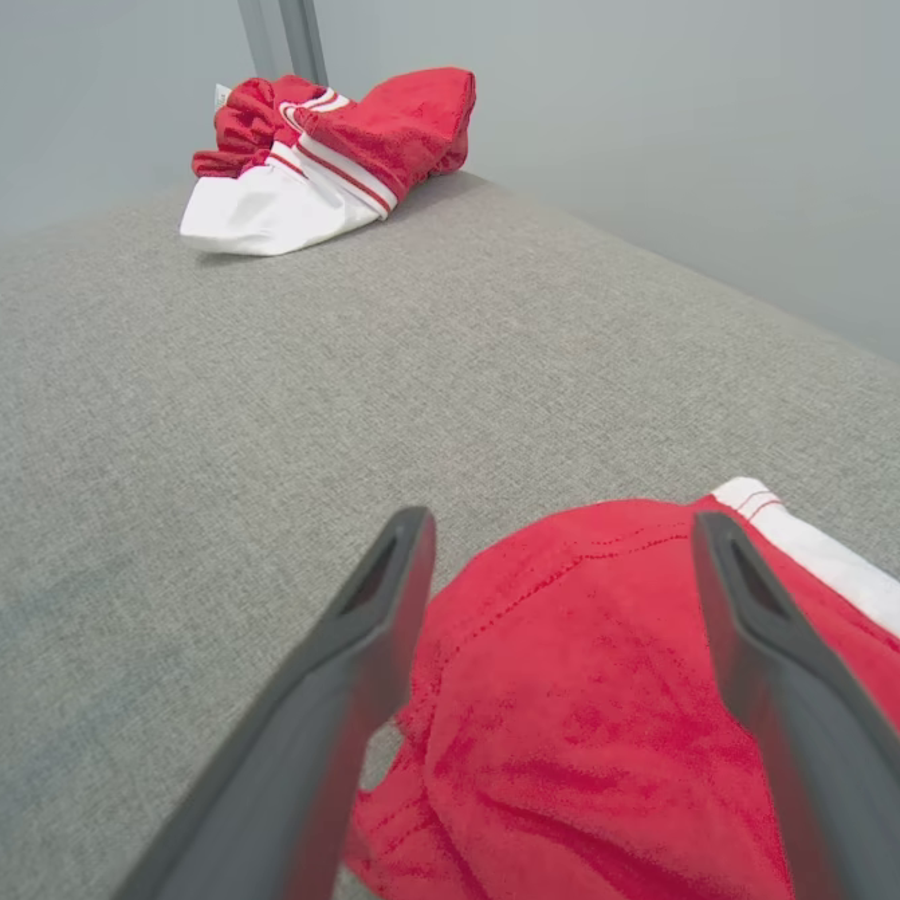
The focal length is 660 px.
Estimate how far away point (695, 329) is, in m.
0.337
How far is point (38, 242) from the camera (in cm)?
41.4
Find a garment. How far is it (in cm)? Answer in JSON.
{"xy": [319, 157], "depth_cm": 37.9}
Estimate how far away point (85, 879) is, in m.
0.162
